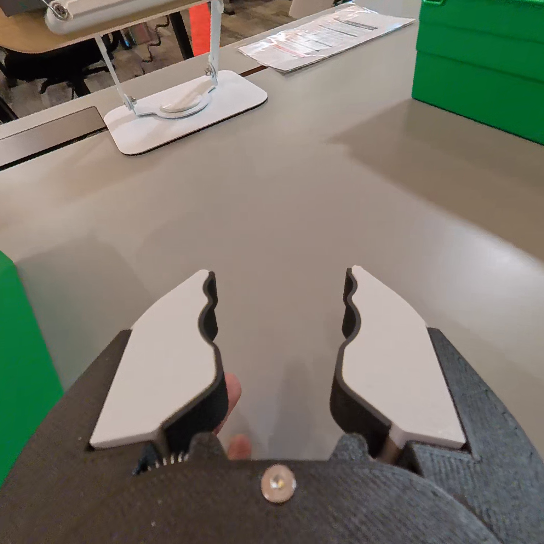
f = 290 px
Measured from the camera, the farther of pixel 110,139 and pixel 187,358 is pixel 110,139.
Pixel 212,6 lies at roughly 37.7cm from the camera.
The range offset of pixel 368,32 beyond pixel 91,470 is 48.8cm.
From pixel 187,358 to pixel 212,6 it is 46.1cm.
Of the pair pixel 176,266 and pixel 137,403, the one farther out is pixel 176,266.
